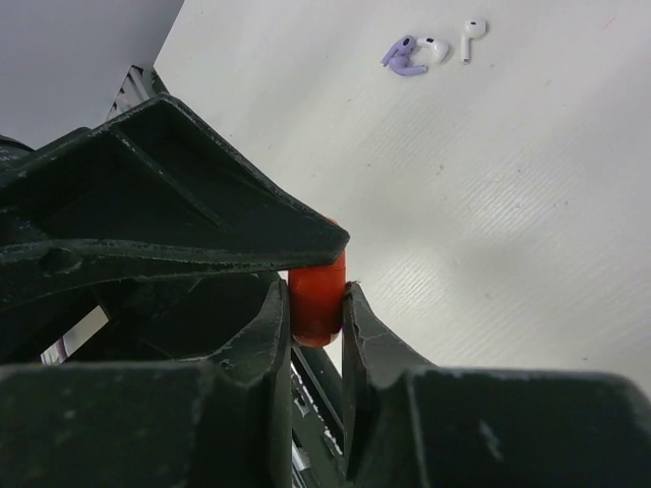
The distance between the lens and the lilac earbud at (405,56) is 13.1 inches.
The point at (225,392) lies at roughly 1.5 inches from the camera.
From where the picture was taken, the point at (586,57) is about 10.1 inches away.
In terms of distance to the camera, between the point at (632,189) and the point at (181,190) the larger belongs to the point at (632,189).
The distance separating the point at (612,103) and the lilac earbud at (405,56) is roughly 6.2 inches.
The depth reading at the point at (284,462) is 2.8 inches.
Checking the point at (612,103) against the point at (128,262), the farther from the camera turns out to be the point at (612,103).
